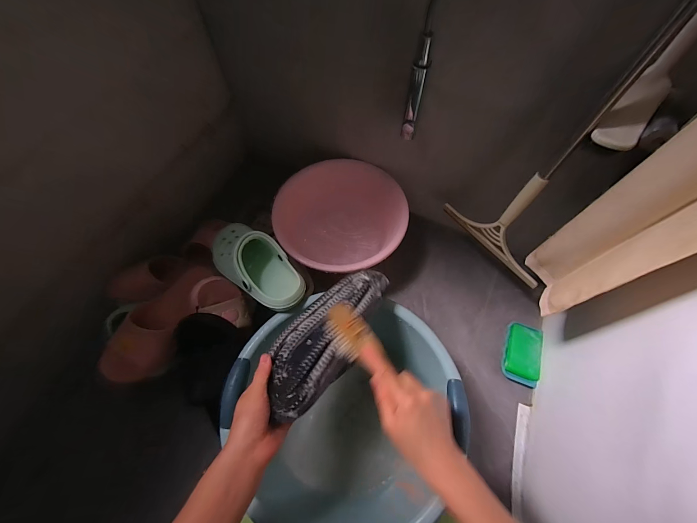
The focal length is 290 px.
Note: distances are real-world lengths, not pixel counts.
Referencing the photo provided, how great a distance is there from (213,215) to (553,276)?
2.684 feet

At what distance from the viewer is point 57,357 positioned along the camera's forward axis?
22.47 inches

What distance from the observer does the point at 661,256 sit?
0.325m

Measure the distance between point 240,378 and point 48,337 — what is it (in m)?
0.390

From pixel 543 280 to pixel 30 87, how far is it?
89.6 centimetres

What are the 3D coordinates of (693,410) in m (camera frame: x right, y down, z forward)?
(0.346, 0.149, 0.296)

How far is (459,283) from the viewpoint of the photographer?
730 millimetres

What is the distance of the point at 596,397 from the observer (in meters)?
0.419

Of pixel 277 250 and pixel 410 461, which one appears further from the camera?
pixel 277 250

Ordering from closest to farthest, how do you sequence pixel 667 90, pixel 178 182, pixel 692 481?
1. pixel 692 481
2. pixel 667 90
3. pixel 178 182

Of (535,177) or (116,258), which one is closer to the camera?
(535,177)

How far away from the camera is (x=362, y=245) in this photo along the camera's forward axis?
75.8 centimetres

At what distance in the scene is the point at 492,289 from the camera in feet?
2.354

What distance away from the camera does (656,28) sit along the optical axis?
11.99 inches

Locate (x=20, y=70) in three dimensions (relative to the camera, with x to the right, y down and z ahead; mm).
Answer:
(-490, -285, 440)

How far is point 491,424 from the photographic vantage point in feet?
1.926

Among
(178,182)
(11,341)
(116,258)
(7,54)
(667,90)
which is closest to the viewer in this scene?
(667,90)

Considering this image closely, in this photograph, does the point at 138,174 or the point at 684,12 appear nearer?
the point at 684,12

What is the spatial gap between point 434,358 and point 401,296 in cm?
22.4

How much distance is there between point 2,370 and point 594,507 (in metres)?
0.896

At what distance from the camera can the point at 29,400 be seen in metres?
0.538

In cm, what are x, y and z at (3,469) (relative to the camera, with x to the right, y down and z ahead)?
(-59.3, 35.7, 50.7)

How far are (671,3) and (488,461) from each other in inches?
27.00
